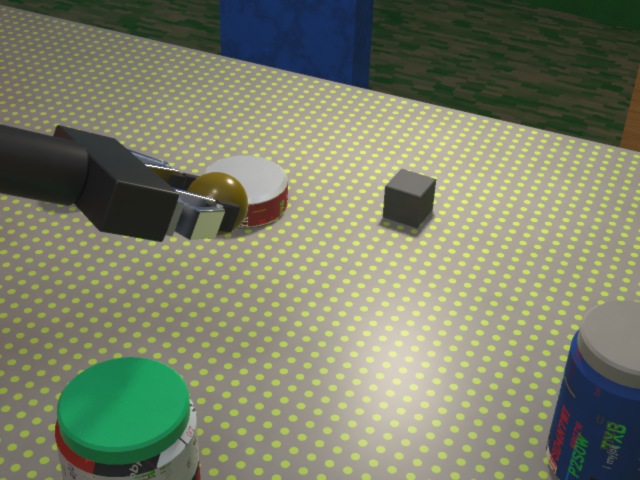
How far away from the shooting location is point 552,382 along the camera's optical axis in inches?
30.43

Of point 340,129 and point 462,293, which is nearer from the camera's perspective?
point 462,293

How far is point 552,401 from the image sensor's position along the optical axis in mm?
756

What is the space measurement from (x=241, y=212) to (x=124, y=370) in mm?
145

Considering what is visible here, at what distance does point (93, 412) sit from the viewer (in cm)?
58.8

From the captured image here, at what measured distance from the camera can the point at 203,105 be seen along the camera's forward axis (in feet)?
3.693

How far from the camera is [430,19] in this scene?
3539 mm

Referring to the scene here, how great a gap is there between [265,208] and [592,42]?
9.100ft

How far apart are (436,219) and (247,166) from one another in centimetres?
19.2

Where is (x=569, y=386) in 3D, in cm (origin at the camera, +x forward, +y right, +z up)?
(65.0, 16.7, -9.8)

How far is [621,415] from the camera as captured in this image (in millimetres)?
622

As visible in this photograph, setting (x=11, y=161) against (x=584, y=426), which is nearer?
(x=11, y=161)

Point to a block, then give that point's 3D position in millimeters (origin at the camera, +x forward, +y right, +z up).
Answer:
(409, 198), at (923, 85, 39)

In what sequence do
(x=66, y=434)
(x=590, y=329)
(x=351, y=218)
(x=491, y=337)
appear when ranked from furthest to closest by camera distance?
1. (x=351, y=218)
2. (x=491, y=337)
3. (x=590, y=329)
4. (x=66, y=434)

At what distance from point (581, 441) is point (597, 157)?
1.571 ft

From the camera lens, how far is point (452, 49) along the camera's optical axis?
131.42 inches

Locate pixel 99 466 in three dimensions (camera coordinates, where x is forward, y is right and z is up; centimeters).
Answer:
(57.5, -13.0, -13.4)

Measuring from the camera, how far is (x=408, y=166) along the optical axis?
1.030 meters
